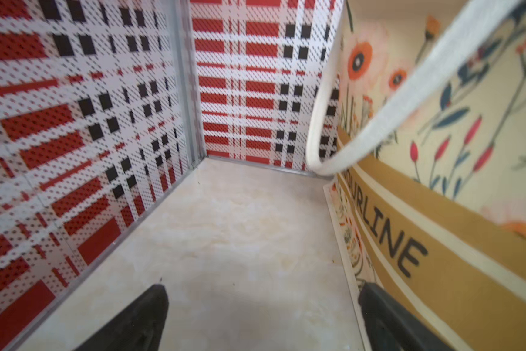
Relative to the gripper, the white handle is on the right.
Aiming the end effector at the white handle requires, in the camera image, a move up.
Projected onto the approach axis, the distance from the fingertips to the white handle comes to 5 centimeters.
